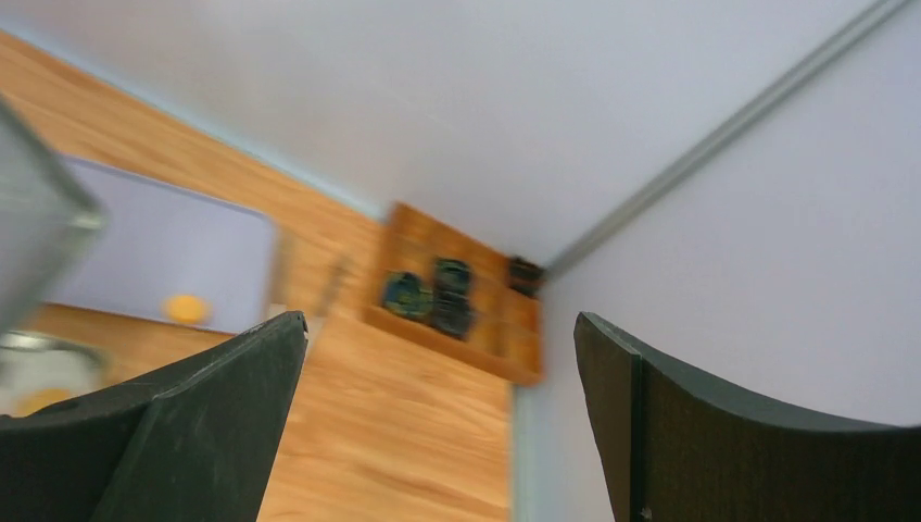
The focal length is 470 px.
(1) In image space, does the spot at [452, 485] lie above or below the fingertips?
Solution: The spot at [452, 485] appears below the fingertips in the frame.
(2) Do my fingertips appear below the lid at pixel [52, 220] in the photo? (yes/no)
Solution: Yes.
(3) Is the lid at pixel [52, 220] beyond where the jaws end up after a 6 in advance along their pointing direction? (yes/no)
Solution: yes
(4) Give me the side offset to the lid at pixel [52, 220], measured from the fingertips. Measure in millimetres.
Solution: The left/right gap between the gripper fingers and the lid at pixel [52, 220] measures 326 mm to the left.
